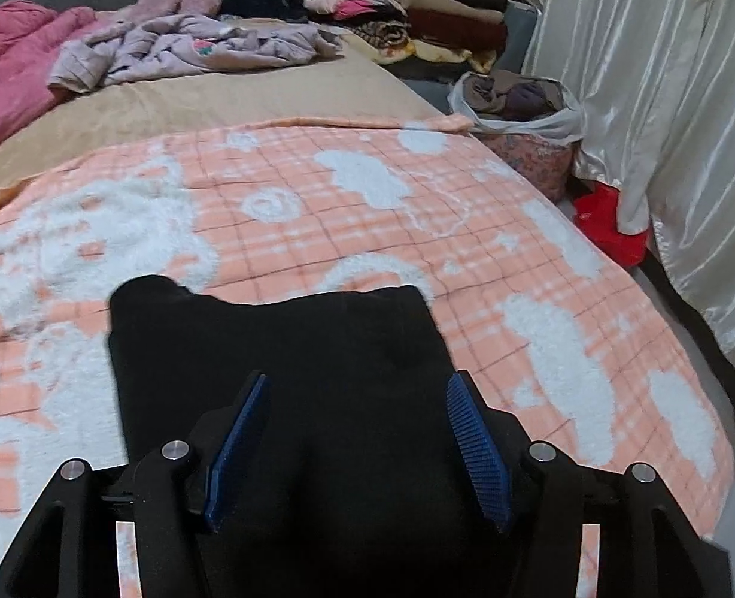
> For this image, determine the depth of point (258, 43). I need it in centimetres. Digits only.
67.4
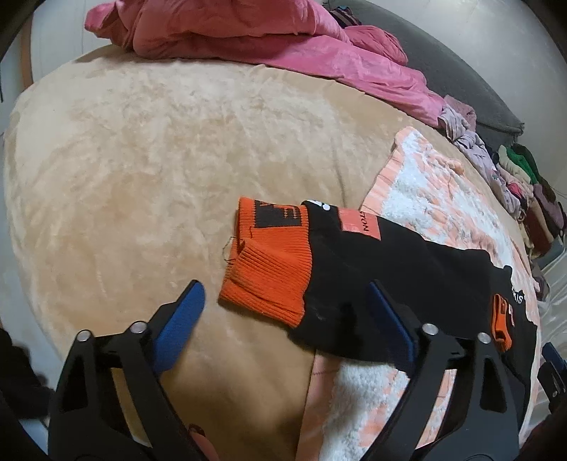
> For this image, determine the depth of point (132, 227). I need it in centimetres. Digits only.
12.5
